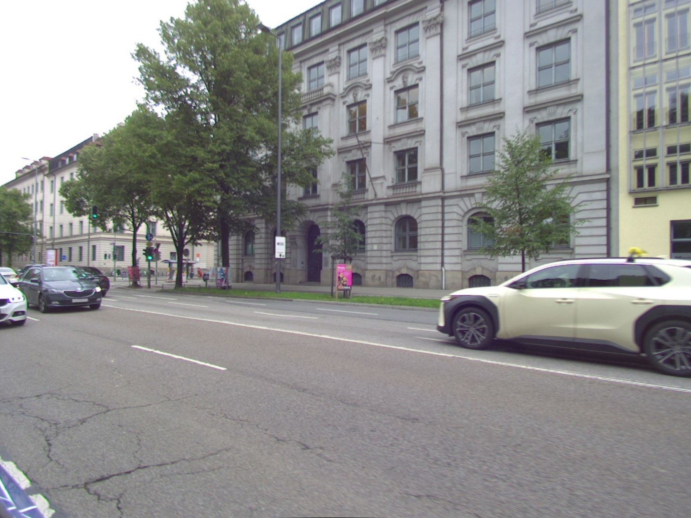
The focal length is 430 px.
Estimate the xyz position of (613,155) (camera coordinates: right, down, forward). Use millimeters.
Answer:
(13368, -5016, 21831)

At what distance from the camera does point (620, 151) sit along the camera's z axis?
21.4 metres

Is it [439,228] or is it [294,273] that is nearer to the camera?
[439,228]

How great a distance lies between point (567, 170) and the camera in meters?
23.1

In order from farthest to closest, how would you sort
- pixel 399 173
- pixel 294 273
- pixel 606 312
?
pixel 294 273 → pixel 399 173 → pixel 606 312

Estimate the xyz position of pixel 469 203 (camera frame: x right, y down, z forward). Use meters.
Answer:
(7.54, -3.27, 26.42)

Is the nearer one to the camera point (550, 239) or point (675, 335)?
point (675, 335)

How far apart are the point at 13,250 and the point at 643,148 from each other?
74976 mm

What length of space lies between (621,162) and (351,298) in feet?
48.4

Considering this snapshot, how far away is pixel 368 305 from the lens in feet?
63.0

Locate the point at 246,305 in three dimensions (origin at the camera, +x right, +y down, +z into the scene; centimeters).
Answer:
(-513, 237, 2216)

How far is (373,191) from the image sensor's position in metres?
30.4

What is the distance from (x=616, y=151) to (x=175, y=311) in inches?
867

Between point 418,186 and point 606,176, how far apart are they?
423 inches

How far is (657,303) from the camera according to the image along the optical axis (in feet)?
19.5

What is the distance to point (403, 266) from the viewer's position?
96.5 feet

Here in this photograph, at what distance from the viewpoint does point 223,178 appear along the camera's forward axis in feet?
79.4

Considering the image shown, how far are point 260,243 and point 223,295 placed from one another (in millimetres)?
11772

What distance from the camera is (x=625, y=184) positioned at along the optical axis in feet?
69.9

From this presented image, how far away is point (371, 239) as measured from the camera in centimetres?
3054

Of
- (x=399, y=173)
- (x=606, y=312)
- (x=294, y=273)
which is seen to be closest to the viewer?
(x=606, y=312)

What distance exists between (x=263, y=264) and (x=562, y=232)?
27164 millimetres

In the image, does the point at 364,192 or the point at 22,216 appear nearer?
the point at 364,192
